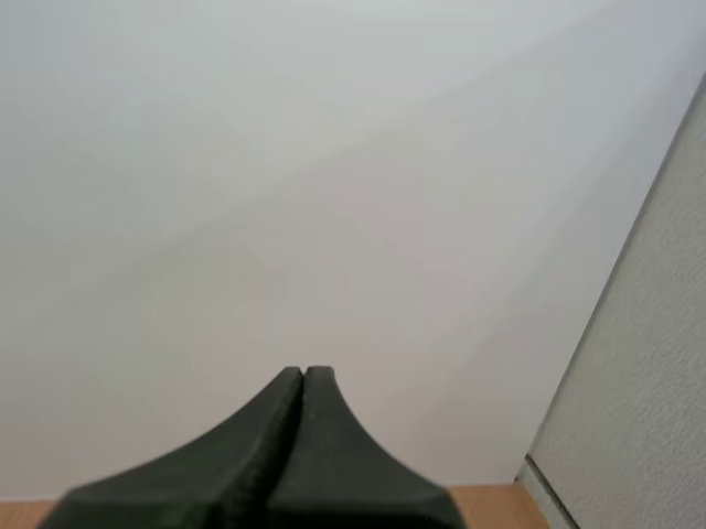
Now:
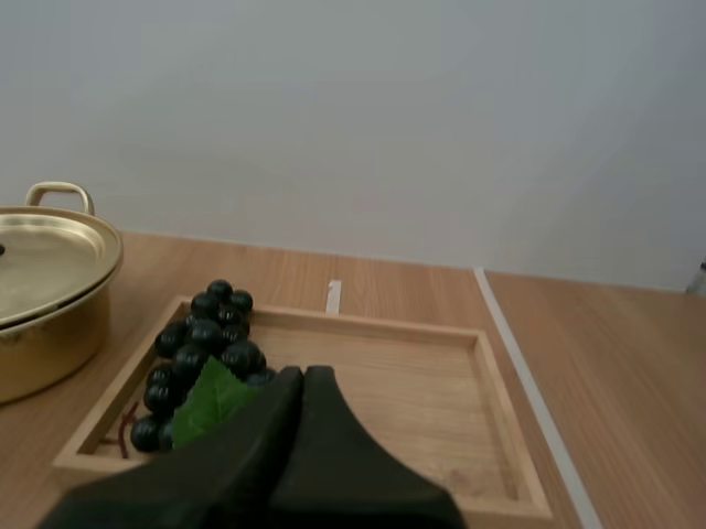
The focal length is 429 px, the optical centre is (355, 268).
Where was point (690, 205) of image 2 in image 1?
[508, 422]
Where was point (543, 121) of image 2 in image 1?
[376, 375]
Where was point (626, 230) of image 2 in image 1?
[459, 445]
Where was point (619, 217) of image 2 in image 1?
[452, 437]
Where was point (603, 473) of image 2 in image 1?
out of view
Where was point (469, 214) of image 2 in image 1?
hidden
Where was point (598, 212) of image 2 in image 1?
[434, 435]
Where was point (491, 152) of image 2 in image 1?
hidden
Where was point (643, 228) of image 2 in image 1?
[474, 442]
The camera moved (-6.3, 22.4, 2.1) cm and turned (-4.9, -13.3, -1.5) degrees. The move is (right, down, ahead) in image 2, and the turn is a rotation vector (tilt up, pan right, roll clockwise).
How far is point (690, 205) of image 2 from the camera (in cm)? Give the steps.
In image 1: (508, 422)
Lens distortion: small
With the camera's turn undone = (508, 422) rotated by (4.9, 13.3, 1.5) degrees = (622, 403)
Disparity in y = 403 - 205 = 198 px
Pixels from centre = 403 - 268 = 135 px
Depth = (focal length * move down - pixels from centre * move ahead) / disparity = (429 * 22.4 - 135 * 2.1) / 198 = (9609.6 - 283.5) / 198 = 9326.1 / 198 = 47.1 cm
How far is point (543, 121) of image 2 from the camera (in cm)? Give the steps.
In image 1: (376, 375)
Lens distortion: small
With the camera's turn undone = (376, 375) rotated by (4.9, 13.3, 1.5) degrees = (475, 342)
Disparity in y = 342 - 121 = 221 px
Pixels from centre = 342 - 268 = 74 px
Depth = (focal length * move down - pixels from centre * move ahead) / disparity = (429 * 22.4 - 74 * 2.1) / 221 = (9609.6 - 155.4) / 221 = 9454.2 / 221 = 42.8 cm
